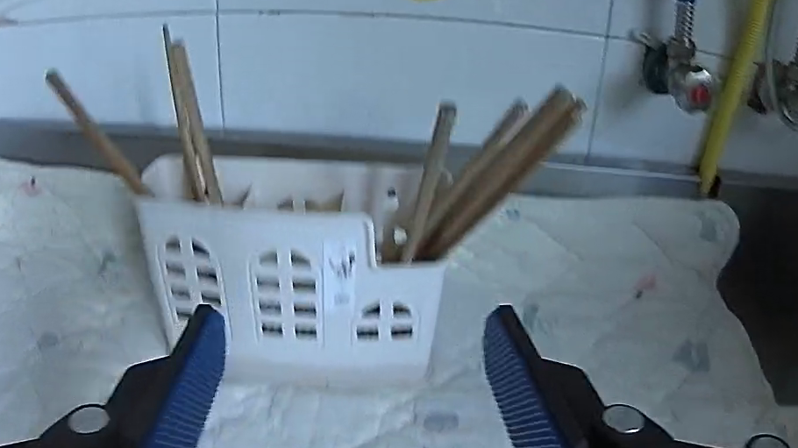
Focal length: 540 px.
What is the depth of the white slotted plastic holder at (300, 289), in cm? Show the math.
Real span ≈ 18.5 cm
Opposite edges: (148, 264), (442, 279)
Apparent span = √((442 − 148)² + (279 − 264)²) = 294 px
Distance = focal length × real span / apparent span = 540 × 18.5 / 294 = 34.0 cm
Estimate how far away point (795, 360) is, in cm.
34.6
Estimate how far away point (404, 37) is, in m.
0.43
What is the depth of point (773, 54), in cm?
35.6
